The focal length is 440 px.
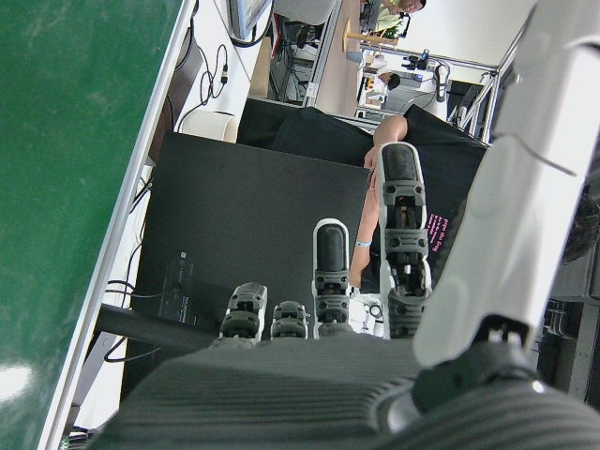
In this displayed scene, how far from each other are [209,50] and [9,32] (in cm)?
86.7

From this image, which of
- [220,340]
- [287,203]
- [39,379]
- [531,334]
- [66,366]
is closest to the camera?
[531,334]

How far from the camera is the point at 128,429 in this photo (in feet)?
0.24

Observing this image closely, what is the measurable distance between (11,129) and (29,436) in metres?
0.16

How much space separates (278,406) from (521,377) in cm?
3.8

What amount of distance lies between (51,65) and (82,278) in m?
0.12

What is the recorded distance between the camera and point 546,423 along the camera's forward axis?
56 millimetres

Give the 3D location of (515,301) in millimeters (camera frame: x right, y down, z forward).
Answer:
(33, 12, 68)

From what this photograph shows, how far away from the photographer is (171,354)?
26.50 inches

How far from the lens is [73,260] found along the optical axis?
23.0 cm

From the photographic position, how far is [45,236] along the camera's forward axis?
0.675 feet

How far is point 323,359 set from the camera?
8.7 centimetres

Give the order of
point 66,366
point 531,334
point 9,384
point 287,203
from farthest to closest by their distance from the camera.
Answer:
point 287,203, point 66,366, point 9,384, point 531,334

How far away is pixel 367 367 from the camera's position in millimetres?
82

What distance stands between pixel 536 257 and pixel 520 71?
3.4cm

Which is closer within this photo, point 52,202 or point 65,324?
point 52,202

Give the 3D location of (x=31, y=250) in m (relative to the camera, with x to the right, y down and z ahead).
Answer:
(-0.124, 0.011, 0.199)

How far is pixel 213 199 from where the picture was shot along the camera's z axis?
25.10 inches

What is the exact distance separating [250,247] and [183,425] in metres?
0.56

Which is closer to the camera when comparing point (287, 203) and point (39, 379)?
point (39, 379)

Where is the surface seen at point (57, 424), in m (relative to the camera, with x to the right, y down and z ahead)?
(-0.140, 0.113, 0.248)

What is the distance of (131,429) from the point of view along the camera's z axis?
0.07 metres
